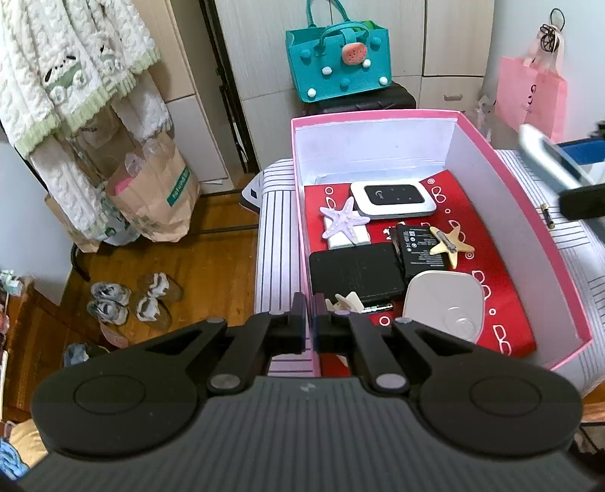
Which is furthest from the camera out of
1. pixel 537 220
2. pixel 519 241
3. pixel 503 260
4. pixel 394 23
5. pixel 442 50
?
pixel 442 50

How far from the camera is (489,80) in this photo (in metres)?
0.93

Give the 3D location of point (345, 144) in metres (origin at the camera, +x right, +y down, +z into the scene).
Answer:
(0.047, -0.107, 0.322)

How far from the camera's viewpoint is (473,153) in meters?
0.27

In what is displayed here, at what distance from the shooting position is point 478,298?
21.2cm

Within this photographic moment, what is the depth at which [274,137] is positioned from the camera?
1.07m

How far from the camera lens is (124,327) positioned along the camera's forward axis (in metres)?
0.98

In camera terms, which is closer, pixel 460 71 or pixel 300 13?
pixel 300 13

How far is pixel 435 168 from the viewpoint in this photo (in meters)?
0.35

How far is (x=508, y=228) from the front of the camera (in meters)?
0.23

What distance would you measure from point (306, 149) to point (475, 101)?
120.2 centimetres

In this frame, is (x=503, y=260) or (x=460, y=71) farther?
(x=460, y=71)

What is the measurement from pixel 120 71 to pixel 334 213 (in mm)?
841

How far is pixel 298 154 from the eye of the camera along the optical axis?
333 mm

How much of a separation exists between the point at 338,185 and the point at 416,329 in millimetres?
274

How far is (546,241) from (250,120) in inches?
39.98

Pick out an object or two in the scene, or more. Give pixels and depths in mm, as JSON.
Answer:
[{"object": "cream hair clip", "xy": [347, 301], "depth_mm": 242}, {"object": "striped cover", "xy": [274, 246], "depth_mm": 331}, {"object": "black battery", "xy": [417, 248], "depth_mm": 277}]

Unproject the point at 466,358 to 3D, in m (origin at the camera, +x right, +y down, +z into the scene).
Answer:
(0.043, 0.033, 0.061)
